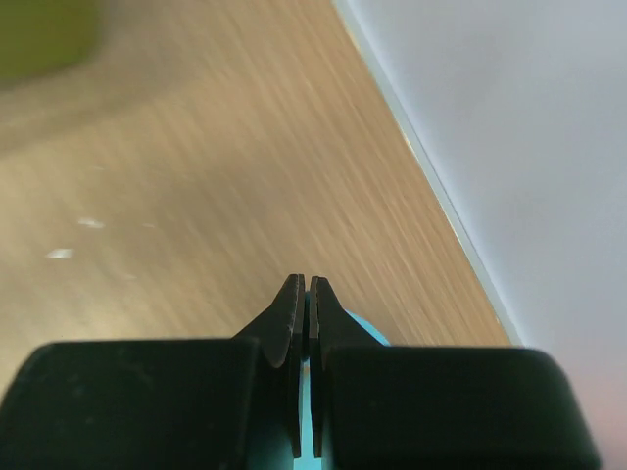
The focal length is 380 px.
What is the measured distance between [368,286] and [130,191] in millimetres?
326

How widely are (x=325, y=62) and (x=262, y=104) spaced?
0.399 feet

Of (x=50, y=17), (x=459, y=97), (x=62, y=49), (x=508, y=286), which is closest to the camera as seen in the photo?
(x=50, y=17)

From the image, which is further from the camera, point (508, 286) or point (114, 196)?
point (508, 286)

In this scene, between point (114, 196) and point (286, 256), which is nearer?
point (114, 196)

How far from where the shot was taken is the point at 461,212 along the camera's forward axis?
624 mm

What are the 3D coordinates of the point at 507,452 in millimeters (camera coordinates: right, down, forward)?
(15, 17, 29)

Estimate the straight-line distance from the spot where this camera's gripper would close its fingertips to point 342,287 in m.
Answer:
0.378

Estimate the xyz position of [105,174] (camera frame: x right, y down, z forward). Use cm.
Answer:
(-22.9, -6.6, 41.6)

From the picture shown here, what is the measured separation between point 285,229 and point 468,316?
33.3cm

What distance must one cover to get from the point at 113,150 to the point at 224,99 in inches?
5.74

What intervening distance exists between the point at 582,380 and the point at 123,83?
794 mm

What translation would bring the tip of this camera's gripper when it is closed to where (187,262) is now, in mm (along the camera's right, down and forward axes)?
(-145, 15, 294)

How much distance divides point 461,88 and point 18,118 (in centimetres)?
52.5

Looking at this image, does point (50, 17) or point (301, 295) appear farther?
point (50, 17)

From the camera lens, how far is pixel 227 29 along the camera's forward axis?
0.488m

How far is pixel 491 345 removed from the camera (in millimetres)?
622

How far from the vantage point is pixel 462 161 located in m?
0.580

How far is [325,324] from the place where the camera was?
9.2 centimetres

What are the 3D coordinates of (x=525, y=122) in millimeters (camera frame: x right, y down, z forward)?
(262, -139, 473)

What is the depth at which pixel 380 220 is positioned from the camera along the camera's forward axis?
556 mm

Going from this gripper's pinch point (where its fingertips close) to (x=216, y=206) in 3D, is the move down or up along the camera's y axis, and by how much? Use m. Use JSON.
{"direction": "up", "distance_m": 0.052}

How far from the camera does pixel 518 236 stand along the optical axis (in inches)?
22.51

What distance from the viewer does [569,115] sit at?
16.90 inches

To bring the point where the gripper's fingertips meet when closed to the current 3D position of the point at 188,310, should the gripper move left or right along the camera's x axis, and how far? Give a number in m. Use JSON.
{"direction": "left", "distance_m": 0.142}

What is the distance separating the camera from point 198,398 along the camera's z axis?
0.032 m

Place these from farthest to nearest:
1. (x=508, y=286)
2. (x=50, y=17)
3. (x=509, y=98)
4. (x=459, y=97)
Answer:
(x=508, y=286)
(x=459, y=97)
(x=509, y=98)
(x=50, y=17)
